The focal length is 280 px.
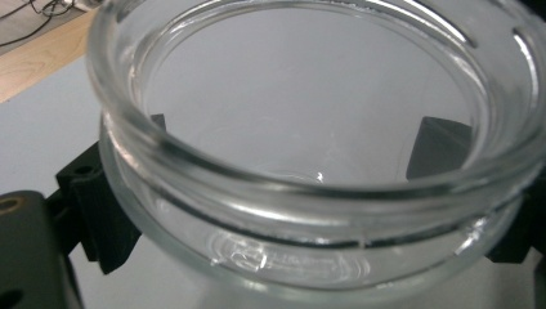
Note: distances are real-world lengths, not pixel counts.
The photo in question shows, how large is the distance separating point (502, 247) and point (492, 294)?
0.283ft

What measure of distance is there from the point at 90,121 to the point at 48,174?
5.0cm

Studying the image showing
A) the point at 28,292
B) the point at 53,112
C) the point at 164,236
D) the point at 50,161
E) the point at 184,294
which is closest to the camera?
the point at 28,292

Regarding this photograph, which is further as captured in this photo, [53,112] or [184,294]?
[53,112]

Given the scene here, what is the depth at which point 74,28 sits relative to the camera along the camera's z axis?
320mm

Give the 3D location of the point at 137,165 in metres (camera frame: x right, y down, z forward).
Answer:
(-0.035, 0.003, 0.073)

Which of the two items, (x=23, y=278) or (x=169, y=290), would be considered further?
(x=169, y=290)

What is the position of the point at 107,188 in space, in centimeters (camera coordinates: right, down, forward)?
(-4.2, 0.9, 7.1)

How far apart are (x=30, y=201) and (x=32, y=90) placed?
8.85 inches

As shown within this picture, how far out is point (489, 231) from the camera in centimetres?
7.3

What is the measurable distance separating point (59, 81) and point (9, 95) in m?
0.056

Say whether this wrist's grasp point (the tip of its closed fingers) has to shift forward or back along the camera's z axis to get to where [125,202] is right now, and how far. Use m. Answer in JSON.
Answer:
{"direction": "back", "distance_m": 0.036}

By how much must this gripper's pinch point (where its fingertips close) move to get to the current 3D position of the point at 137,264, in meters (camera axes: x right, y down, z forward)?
(-0.081, 0.067, 0.049)

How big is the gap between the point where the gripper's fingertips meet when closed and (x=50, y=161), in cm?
18.1

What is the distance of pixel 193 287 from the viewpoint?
0.148m

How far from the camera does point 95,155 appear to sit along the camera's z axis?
0.254ft

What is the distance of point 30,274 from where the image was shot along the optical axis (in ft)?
0.166

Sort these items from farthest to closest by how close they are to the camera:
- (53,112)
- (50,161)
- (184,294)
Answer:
(53,112) > (50,161) > (184,294)

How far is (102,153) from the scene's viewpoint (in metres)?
0.076

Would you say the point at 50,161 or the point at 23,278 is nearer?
the point at 23,278

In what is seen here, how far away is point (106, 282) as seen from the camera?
0.150 metres

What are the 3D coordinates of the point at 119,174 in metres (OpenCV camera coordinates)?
(-0.041, 0.005, 0.074)

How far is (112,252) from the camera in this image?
0.073 m

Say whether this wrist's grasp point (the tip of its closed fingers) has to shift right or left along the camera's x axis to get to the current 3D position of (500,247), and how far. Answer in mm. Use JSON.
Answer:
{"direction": "right", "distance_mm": 57}

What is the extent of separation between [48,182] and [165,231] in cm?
16.5

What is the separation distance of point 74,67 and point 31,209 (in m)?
0.240

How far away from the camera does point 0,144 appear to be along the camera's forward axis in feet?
0.653
